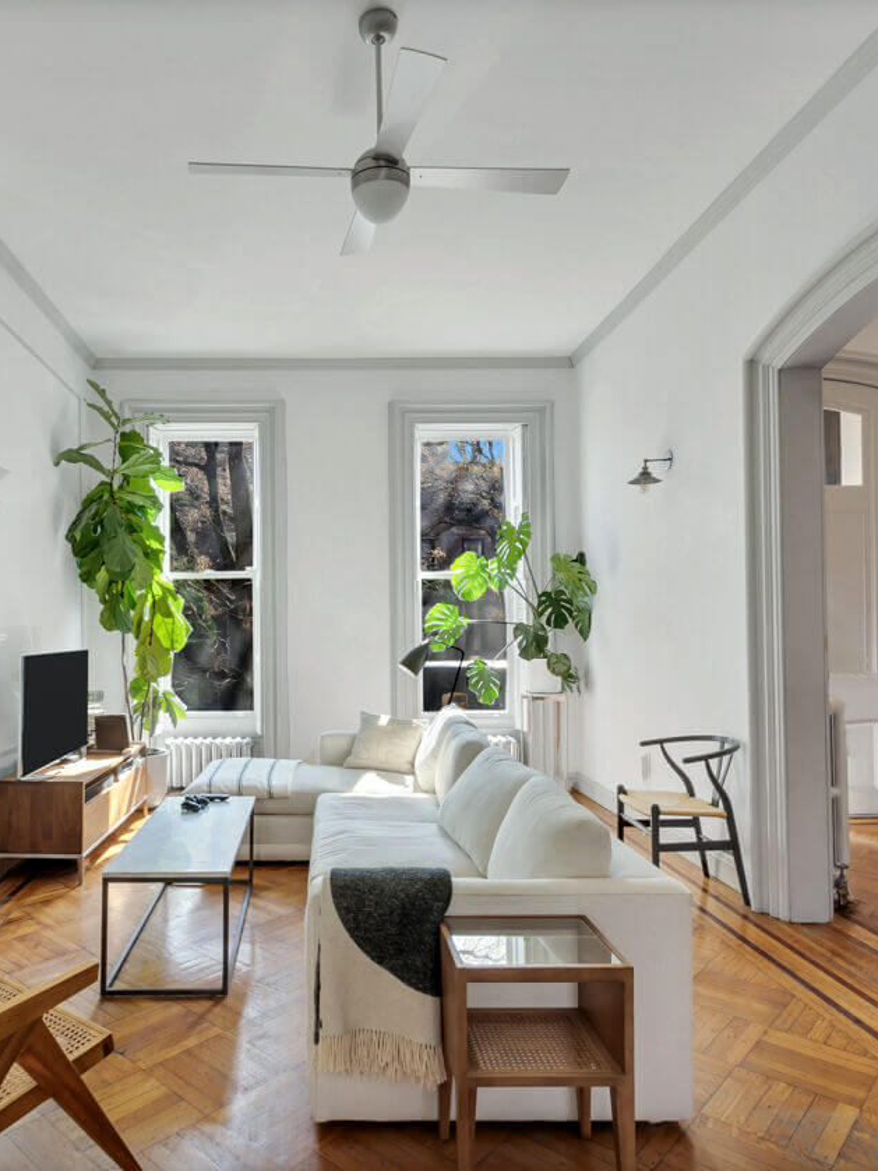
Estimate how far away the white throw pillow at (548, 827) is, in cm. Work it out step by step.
Edges: (490, 852), (612, 852)
Physical size ~ 34.1 cm
Size in pixels = 612 - 490 = 122 px
Focal length ~ 830 px
Distance from the camera = focal length * physical size / size in pixels = 830 * 34.1 / 122 = 232.0 cm
